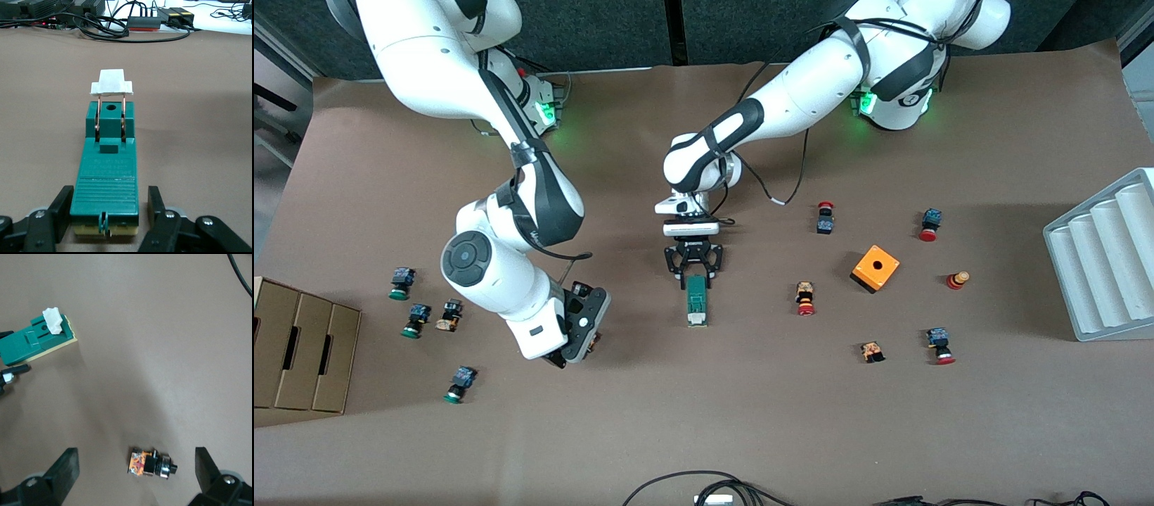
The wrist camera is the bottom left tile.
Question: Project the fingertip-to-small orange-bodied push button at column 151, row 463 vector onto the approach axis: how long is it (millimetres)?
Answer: 147

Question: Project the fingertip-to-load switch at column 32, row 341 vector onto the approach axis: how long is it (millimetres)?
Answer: 179

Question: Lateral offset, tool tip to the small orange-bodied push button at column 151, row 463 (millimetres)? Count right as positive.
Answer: 15

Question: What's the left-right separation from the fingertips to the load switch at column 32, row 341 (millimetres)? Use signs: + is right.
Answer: -178

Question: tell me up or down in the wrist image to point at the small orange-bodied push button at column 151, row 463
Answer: down

